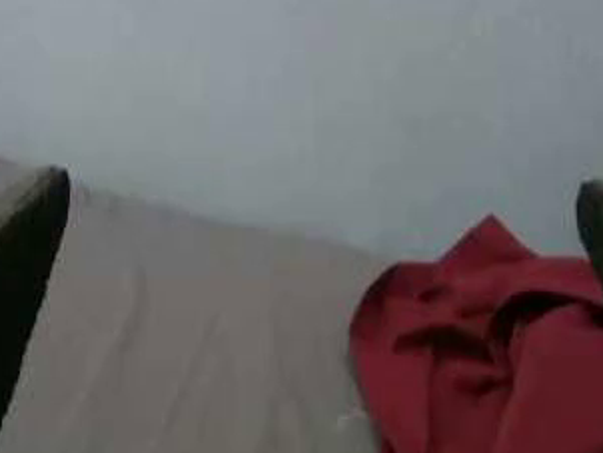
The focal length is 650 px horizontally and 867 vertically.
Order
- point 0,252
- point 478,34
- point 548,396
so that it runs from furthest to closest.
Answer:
point 478,34 > point 548,396 > point 0,252

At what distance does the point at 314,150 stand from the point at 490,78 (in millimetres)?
201

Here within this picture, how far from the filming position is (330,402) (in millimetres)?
499

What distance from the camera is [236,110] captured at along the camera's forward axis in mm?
742

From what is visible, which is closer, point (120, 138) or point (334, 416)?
point (334, 416)

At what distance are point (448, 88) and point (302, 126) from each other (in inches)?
6.47

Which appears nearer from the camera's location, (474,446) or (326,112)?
(474,446)

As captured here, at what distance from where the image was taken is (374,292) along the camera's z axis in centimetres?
58.5

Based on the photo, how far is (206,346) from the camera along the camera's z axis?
20.89 inches

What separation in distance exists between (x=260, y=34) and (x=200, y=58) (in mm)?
73

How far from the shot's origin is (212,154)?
761mm

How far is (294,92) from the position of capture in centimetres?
73.1

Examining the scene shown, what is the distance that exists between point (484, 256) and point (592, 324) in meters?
0.145

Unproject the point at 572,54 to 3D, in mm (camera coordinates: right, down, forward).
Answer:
(285, -136, 691)

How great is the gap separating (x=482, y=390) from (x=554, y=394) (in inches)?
3.04

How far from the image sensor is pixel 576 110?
0.705 meters

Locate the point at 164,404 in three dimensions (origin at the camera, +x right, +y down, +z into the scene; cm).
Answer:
(-10.2, 9.9, 47.7)

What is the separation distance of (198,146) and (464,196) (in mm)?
310

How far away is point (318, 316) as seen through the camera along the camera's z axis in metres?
0.576

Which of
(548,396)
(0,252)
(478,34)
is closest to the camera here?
(0,252)

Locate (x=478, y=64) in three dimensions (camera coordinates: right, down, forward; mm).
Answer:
(189, -131, 702)

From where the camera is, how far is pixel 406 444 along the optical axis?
0.453 metres

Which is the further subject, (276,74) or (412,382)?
(276,74)
